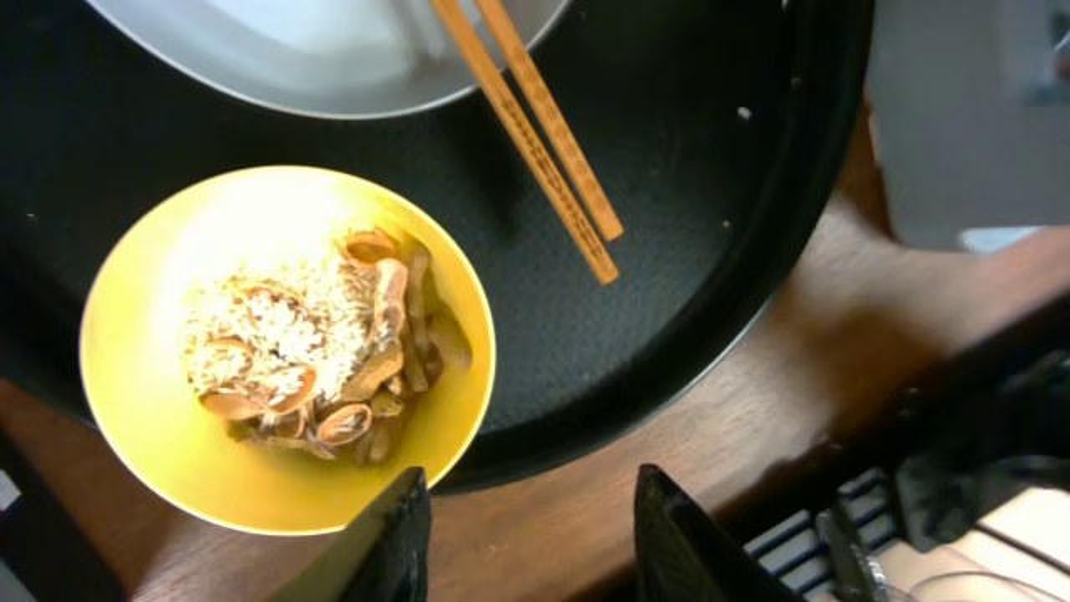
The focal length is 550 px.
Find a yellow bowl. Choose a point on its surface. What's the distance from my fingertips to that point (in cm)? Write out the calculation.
Where the fingertips would meet: at (530, 494), depth ≈ 9.5 cm
Yellow bowl: at (258, 490), depth ≈ 18.5 cm
Ahead = object depth − fingertip depth = 18.5 − 9.5 = 9.0 cm
Right of the fingertips ≈ -9.4 cm
Down from the fingertips ≈ 3.1 cm
Distance = √(ahead² + right² + down²) = √(9.0² + (-9.4)² + 3.1²) = 13.4 cm
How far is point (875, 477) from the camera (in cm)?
28.8
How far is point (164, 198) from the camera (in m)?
0.19
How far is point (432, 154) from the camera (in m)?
0.21
